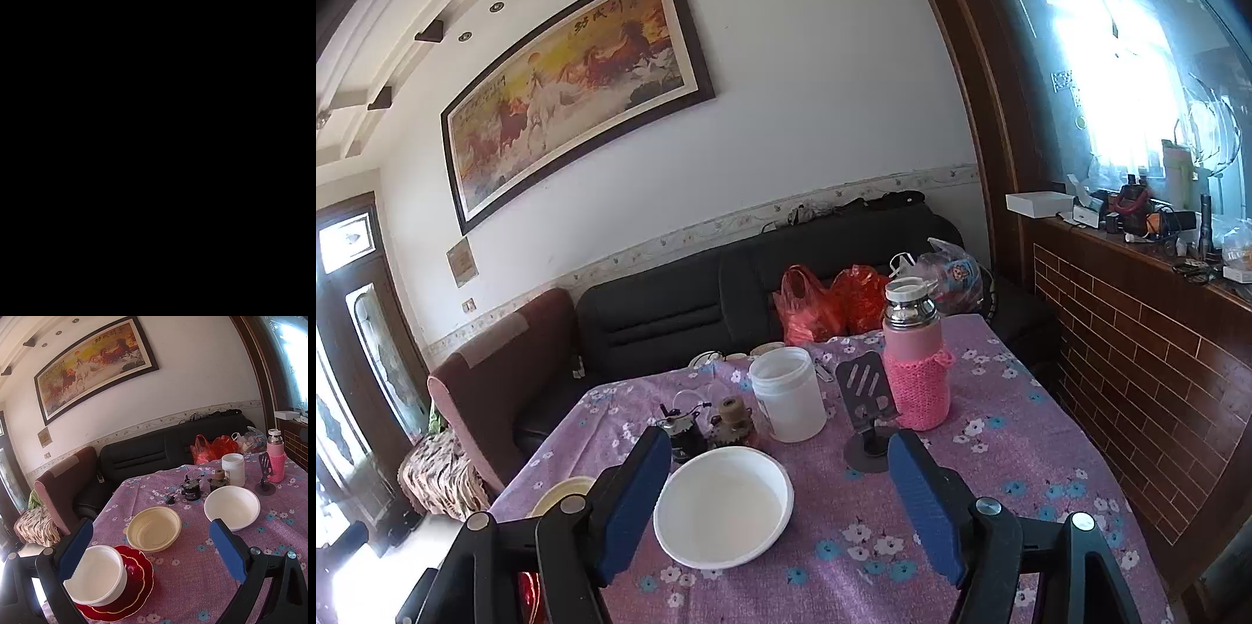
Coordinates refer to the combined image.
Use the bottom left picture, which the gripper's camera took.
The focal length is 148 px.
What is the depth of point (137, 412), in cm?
164.7
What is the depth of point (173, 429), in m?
1.515
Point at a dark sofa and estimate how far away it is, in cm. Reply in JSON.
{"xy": [147, 452], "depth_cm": 157.1}
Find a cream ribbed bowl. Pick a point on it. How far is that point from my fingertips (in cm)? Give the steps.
Where the fingertips would meet: pixel (151, 515), depth ≈ 13.1 cm
Cream ribbed bowl: pixel (154, 529), depth ≈ 41.1 cm
Forward = object depth − fingertip depth = 41.1 − 13.1 = 28.0 cm
Right of the fingertips ≈ 0.8 cm
Down from the fingertips ≈ 11.6 cm
Distance = √(forward² + right² + down²) = √(28.0² + 0.8² + 11.6²) = 30.3 cm
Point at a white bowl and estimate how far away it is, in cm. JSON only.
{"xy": [98, 574], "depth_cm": 25.9}
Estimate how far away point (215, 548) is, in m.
0.294
